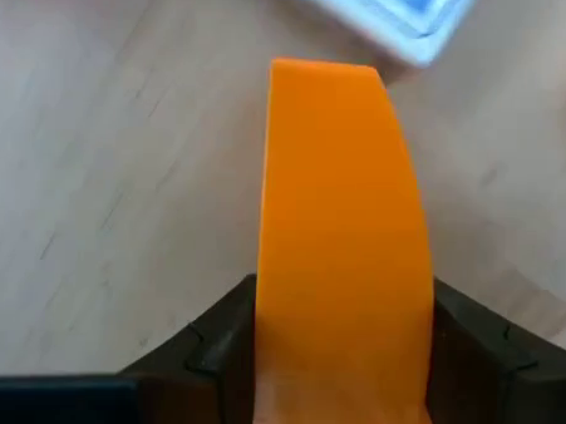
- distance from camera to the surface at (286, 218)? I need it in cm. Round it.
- 8 cm
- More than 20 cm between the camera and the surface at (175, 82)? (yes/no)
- no
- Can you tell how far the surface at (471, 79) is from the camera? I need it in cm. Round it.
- 10 cm
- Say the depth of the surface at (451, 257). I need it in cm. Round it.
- 11 cm
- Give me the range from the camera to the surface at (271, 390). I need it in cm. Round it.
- 8 cm
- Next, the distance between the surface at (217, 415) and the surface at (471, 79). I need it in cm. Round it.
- 10 cm
